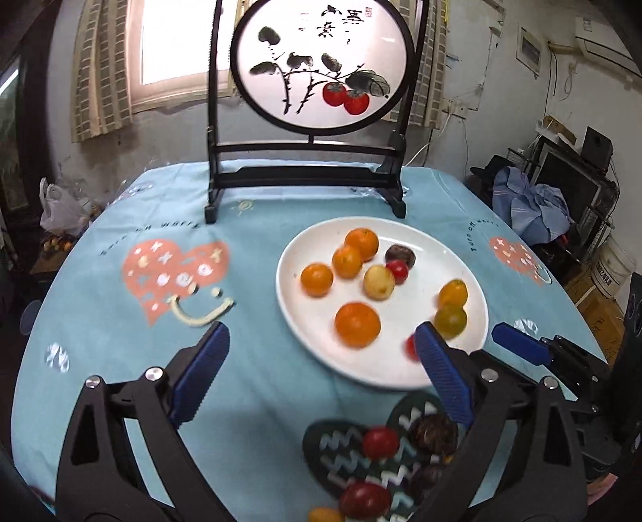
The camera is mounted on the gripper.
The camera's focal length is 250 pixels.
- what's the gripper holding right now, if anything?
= nothing
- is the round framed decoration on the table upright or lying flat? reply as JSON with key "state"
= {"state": "upright"}
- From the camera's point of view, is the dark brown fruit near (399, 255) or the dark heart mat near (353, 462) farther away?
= dark brown fruit
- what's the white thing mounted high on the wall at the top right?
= an air conditioner
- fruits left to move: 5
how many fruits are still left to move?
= 5 fruits
